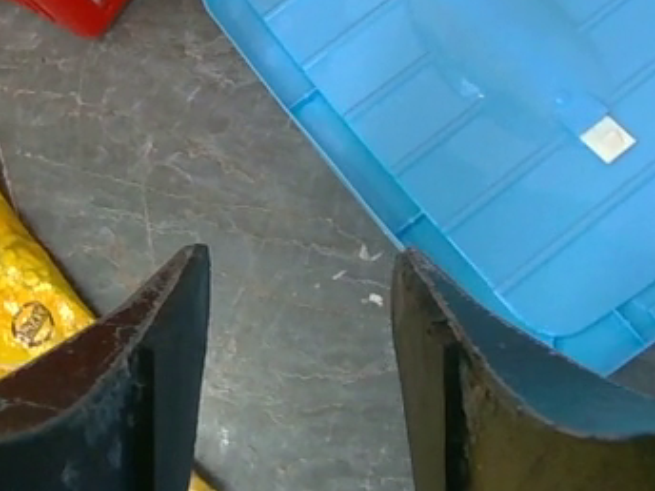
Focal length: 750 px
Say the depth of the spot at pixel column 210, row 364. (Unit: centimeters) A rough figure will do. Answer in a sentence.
The camera sees the spot at pixel column 210, row 364 at a depth of 40 centimeters.
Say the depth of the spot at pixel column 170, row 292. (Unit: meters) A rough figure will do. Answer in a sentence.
The range from the camera to the spot at pixel column 170, row 292 is 0.12 meters.
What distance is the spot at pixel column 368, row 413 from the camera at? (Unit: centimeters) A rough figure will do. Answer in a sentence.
The distance from the camera to the spot at pixel column 368, row 413 is 38 centimeters.
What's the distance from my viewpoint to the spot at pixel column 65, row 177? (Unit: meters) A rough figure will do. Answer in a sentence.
From where the picture was taken, the spot at pixel column 65, row 177 is about 0.44 meters away.
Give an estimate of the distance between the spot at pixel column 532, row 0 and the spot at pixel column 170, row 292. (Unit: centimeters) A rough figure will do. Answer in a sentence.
In the real scene, the spot at pixel column 532, row 0 and the spot at pixel column 170, row 292 are separated by 36 centimeters, point to point.
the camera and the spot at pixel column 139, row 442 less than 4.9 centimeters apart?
No
